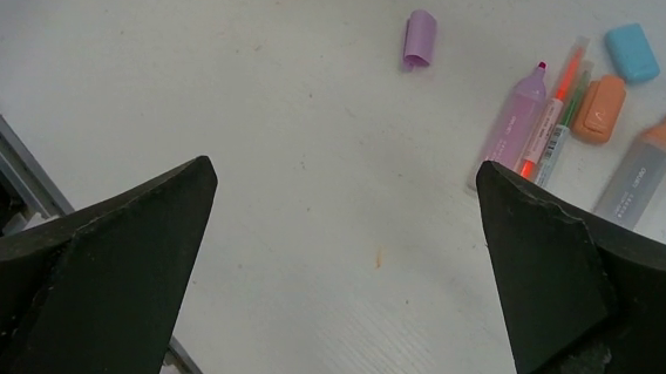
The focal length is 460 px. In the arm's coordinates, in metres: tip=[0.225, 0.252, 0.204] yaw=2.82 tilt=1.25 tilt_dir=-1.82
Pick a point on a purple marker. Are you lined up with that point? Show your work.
Purple marker: at (512, 126)
Spot straight below the gripper: (411, 234)
Offset right in the picture ≈ 0.073 m
Offset up in the picture ≈ 0.071 m
Picture right, in the arm's axes = (cos(yaw), sin(yaw)) = (cos(2.82), sin(2.82)) = (-0.949, 0.316)
Picture up, in the arm's axes = (-sin(yaw), cos(yaw)) = (-0.316, -0.949)
Move = offset right × picture right + offset up × picture up = 0.073 × (-0.949, 0.316) + 0.071 × (-0.316, -0.949) = (-0.092, -0.044) m
New position = tip + move = (0.225, 0.252) + (-0.092, -0.044) = (0.133, 0.208) m
Distance to move = √((-0.092)² + (-0.044)²) = 0.102 m
Lined up (within 0.02 m)? 0.102 ≥ 0.02, so no
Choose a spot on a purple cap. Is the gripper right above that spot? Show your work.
Purple cap: at (422, 25)
Spot straight below the gripper: (411, 234)
Offset right in the picture ≈ 0.015 m
Offset up in the picture ≈ 0.151 m
Picture right, in the arm's axes = (cos(yaw), sin(yaw)) = (cos(2.82), sin(2.82)) = (-0.949, 0.316)
Picture up, in the arm's axes = (-sin(yaw), cos(yaw)) = (-0.316, -0.949)
Move = offset right × picture right + offset up × picture up = 0.015 × (-0.949, 0.316) + 0.151 × (-0.316, -0.949) = (-0.062, -0.139) m
New position = tip + move = (0.225, 0.252) + (-0.062, -0.139) = (0.163, 0.113) m
Distance to move = √((-0.062)² + (-0.139)²) = 0.152 m
Lined up (within 0.02 m)? 0.152 ≥ 0.02, so no
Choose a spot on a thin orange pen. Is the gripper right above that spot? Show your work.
Thin orange pen: at (552, 113)
Spot straight below the gripper: (411, 234)
Offset right in the picture ≈ 0.102 m
Offset up in the picture ≈ 0.080 m
Picture right, in the arm's axes = (cos(yaw), sin(yaw)) = (cos(2.82), sin(2.82)) = (-0.949, 0.316)
Picture up, in the arm's axes = (-sin(yaw), cos(yaw)) = (-0.316, -0.949)
Move = offset right × picture right + offset up × picture up = 0.102 × (-0.949, 0.316) + 0.080 × (-0.316, -0.949) = (-0.122, -0.044) m
New position = tip + move = (0.225, 0.252) + (-0.122, -0.044) = (0.103, 0.208) m
Distance to move = √((-0.122)² + (-0.044)²) = 0.130 m
Lined up (within 0.02 m)? 0.130 ≥ 0.02, so no
